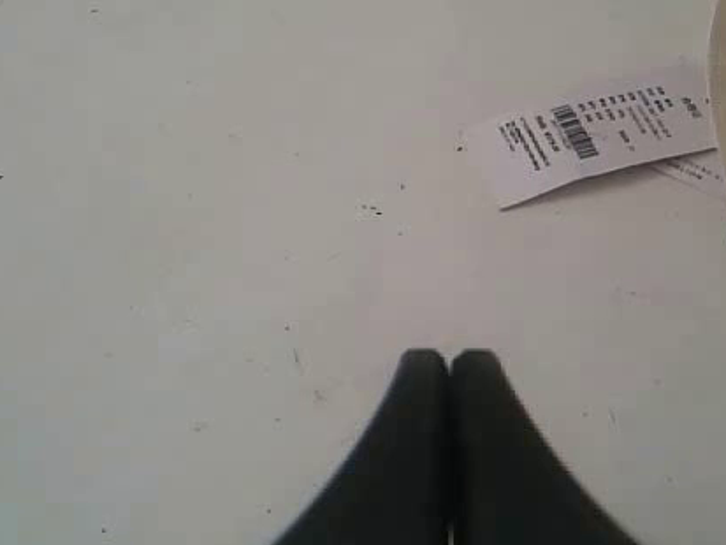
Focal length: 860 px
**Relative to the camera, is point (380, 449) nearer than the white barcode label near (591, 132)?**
Yes.

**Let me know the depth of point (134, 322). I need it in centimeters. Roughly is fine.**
Maybe 30 cm.

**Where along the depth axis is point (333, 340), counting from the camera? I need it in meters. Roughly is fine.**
Around 0.29 m.

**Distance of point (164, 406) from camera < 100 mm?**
No.

